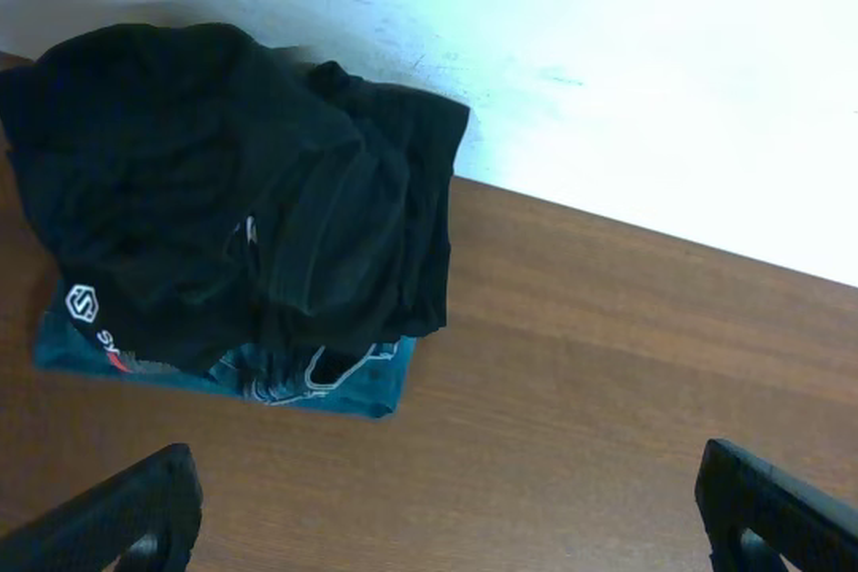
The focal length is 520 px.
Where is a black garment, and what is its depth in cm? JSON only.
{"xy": [177, 137], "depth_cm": 28.5}
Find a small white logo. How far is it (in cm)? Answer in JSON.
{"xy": [81, 301], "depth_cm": 31.3}
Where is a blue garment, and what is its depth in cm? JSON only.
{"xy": [272, 378], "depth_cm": 36.4}
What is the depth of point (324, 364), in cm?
36.4
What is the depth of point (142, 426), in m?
0.412
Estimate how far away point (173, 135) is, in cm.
28.5
